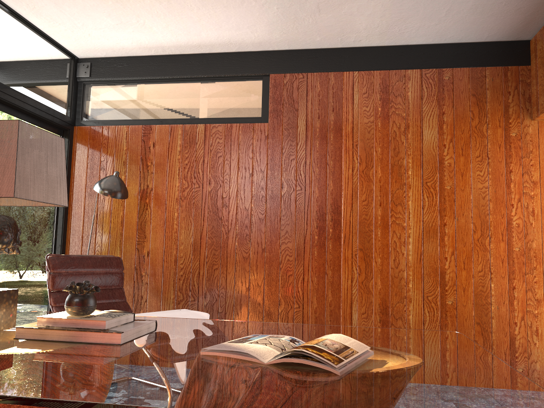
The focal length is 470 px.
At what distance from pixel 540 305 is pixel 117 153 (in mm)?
3460

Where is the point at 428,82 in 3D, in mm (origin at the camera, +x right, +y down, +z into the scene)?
(1207, -940, 3634)

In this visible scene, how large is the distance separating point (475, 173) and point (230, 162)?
188cm

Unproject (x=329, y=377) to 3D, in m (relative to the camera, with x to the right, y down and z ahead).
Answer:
(0.14, 0.42, 1.14)

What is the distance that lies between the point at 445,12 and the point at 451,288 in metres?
1.94

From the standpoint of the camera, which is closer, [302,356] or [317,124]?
[302,356]

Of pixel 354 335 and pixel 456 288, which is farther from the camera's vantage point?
pixel 456 288

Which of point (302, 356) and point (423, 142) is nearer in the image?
point (302, 356)

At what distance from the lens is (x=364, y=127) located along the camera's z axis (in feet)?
12.0

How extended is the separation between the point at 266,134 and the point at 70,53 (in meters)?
1.82

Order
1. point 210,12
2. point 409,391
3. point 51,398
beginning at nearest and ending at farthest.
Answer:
point 51,398 < point 409,391 < point 210,12

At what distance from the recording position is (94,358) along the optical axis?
4.18 feet

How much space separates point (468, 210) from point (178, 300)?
2.33m

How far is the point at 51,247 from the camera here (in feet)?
12.7

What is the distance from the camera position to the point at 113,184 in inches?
137

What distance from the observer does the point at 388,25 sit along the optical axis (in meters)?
3.39

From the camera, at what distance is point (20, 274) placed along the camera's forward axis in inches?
137

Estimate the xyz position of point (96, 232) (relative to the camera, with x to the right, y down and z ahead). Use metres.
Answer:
(-1.45, 0.24, 3.92)

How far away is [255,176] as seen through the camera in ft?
12.3

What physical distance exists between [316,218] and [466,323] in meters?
1.33

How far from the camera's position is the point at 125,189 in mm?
3545

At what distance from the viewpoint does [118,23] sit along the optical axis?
3.46 meters

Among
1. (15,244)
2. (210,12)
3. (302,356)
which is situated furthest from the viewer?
(210,12)
